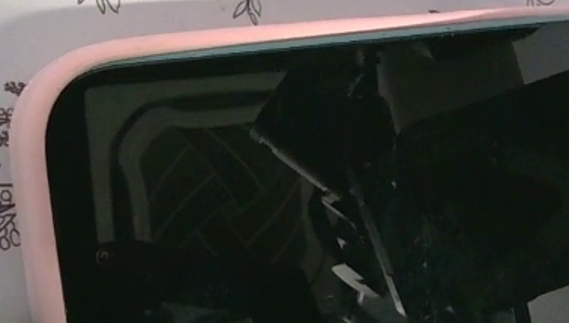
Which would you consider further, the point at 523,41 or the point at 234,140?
the point at 523,41

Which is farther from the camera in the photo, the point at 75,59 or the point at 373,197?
the point at 373,197

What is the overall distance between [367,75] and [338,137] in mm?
12

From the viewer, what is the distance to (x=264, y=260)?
104 millimetres

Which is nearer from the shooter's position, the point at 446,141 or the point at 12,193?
the point at 12,193

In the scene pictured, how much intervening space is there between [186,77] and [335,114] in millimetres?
27

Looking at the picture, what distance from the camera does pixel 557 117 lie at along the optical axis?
138 millimetres

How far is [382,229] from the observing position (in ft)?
0.38

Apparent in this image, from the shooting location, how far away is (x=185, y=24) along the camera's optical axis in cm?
11.0

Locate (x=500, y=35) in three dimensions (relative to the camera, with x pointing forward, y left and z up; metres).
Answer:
(0.128, -0.041, 0.024)

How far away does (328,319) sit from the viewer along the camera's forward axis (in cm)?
11.1

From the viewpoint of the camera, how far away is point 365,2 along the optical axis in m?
0.13

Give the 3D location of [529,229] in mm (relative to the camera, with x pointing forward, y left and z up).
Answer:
(135, -48, -13)

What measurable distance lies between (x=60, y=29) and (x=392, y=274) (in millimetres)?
70

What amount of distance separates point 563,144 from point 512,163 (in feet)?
0.05

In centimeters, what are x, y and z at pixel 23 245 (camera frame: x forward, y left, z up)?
(9.3, 3.8, -1.2)

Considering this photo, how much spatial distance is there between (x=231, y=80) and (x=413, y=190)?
4.1 centimetres

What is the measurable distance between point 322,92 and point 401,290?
39 millimetres

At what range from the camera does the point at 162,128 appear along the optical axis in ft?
0.31

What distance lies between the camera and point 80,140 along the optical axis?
89mm

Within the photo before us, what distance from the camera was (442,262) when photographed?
0.12 meters
